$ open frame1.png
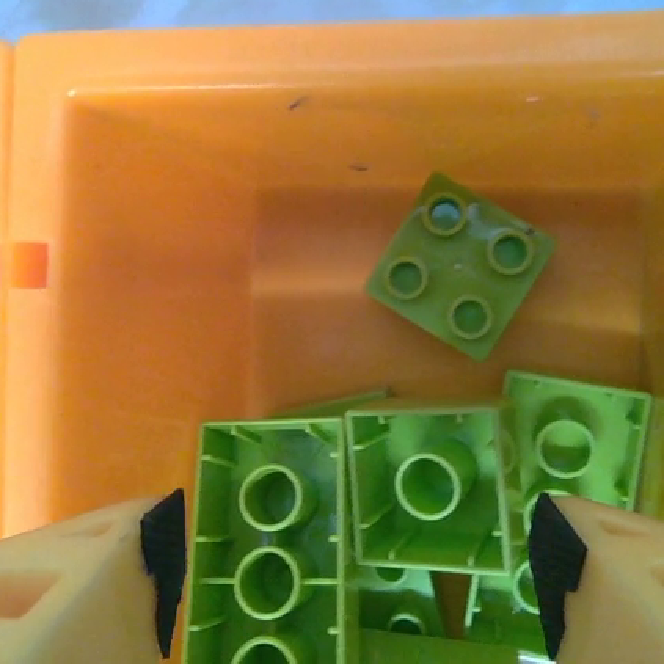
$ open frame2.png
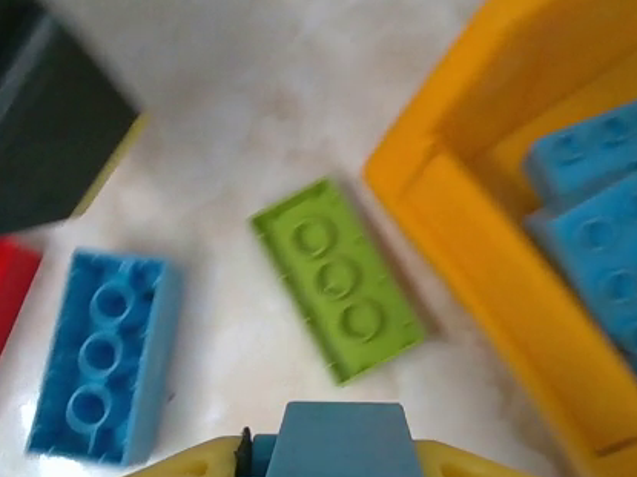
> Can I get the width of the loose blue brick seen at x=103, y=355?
Roughly 0.036 metres.
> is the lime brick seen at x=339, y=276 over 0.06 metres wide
Nope.
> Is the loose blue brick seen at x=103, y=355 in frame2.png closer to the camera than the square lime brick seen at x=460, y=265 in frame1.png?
Nope.
